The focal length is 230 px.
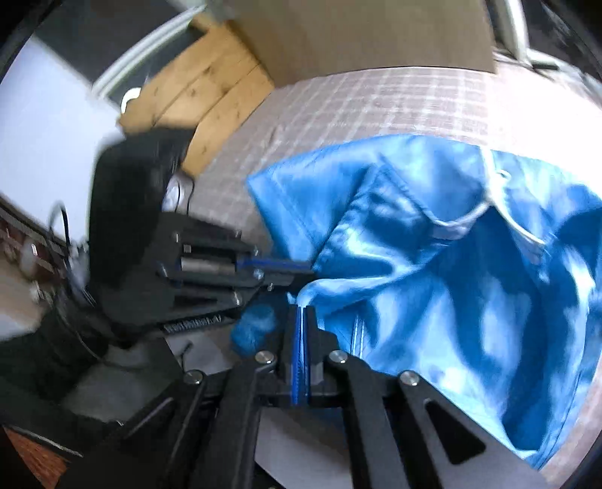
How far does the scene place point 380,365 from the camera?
0.452 ft

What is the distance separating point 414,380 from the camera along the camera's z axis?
6.3 cm

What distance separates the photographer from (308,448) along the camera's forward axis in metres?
0.165

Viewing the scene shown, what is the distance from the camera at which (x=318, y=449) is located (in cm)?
16.1

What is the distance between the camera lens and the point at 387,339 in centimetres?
14.9

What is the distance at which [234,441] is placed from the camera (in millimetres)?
42
